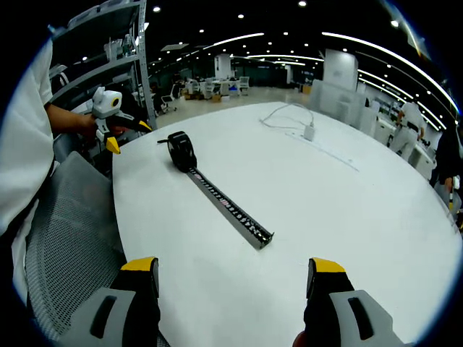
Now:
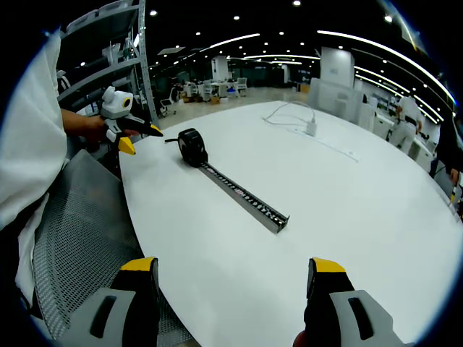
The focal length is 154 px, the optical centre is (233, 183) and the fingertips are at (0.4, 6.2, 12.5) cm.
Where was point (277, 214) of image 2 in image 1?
[261, 230]
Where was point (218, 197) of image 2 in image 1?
[204, 205]
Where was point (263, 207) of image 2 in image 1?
[248, 221]
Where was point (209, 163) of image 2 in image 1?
[197, 169]
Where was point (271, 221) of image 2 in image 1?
[254, 237]
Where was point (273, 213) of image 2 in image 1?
[257, 228]
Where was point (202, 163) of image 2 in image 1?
[190, 168]
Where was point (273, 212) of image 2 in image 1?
[257, 226]
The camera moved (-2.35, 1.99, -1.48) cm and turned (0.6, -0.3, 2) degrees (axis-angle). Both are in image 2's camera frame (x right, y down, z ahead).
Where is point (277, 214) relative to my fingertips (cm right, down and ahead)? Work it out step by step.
In image 1: (261, 230)
Lens distortion: small
Without the rotation = (261, 230) rotated by (-0.6, 0.3, -2) degrees = (264, 231)
Disparity in y = 231 - 214 = 17 px
Pixels from centre = 231 - 183 = 48 px
Depth = (focal length × move down - pixels from centre × move ahead) / disparity = (154 × 1.99 - 48 × (-1.48)) / 17 = (306.46 - (-71.04)) / 17 = 377.5 / 17 = 22.2 cm
Right of the camera ≈ 6.6 cm
Down from the camera ≈ 4.7 cm
From the fingertips = (right, down, depth) - fingertips = (6.6, 4.7, 22.2) - (0.4, 6.2, 12.5) = (6.2, -1.5, 9.7) cm
Between the fingers? no
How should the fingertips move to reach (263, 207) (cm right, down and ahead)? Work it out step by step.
In image 1: (248, 221)
Lens distortion: small
Without the rotation = (248, 221) rotated by (-0.6, 0.3, -2) degrees = (250, 222)
Disparity in y = 222 - 207 = 15 px
Pixels from centre = 222 - 183 = 39 px
Depth = (focal length × move down - pixels from centre × move ahead) / disparity = (154 × 1.99 - 39 × (-1.48)) / 15 = (306.46 - (-57.72)) / 15 = 364.18 / 15 = 24.3 cm
Right of the camera ≈ 4.9 cm
Down from the camera ≈ 3.9 cm
From the fingertips = (right, down, depth) - fingertips = (4.9, 3.9, 24.3) - (0.4, 6.2, 12.5) = (4.5, -2.3, 11.8) cm
Between the fingers? no
